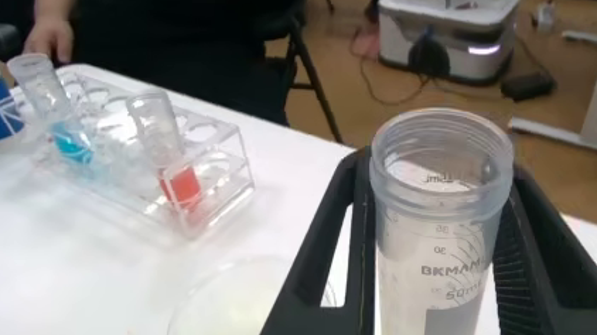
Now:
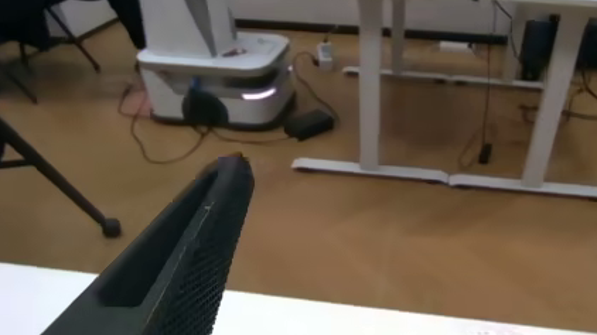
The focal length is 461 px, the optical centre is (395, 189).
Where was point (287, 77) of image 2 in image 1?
[510, 35]
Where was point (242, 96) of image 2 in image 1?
[468, 50]
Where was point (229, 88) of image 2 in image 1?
[458, 40]
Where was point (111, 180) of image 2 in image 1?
[344, 112]
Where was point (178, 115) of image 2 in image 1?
[404, 60]
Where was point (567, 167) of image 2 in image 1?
out of view
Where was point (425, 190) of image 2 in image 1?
out of view
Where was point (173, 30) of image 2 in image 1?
out of view
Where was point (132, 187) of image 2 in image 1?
[362, 121]
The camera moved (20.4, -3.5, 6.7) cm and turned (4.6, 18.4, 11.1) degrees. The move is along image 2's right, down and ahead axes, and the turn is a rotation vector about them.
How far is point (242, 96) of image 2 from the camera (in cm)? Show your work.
Match in image 1: (468, 50)
Lens distortion: small
Corrected for the turn = (468, 50) rotated by (-4.6, -18.4, -11.1) degrees = (295, 92)
Shift in x = 295 - 242 = 53 px
Pixels from centre = 295 - 395 = -100 px
Depth = (focal length * move right - pixels from centre * move ahead) / shift = (461 * 20.4 - (-100) * 6.7) / 53 = (9404.4 - (-670)) / 53 = 10074.4 / 53 = 190.1 cm
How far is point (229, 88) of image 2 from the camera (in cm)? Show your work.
Match in image 1: (458, 40)
Lens distortion: small
Corrected for the turn = (458, 40) rotated by (-4.6, -18.4, -11.1) degrees = (283, 83)
Shift in x = 283 - 229 = 54 px
Pixels from centre = 283 - 395 = -112 px
Depth = (focal length * move right - pixels from centre * move ahead) / shift = (461 * 20.4 - (-112) * 6.7) / 54 = (9404.4 - (-750.4)) / 54 = 10154.8 / 54 = 188.1 cm
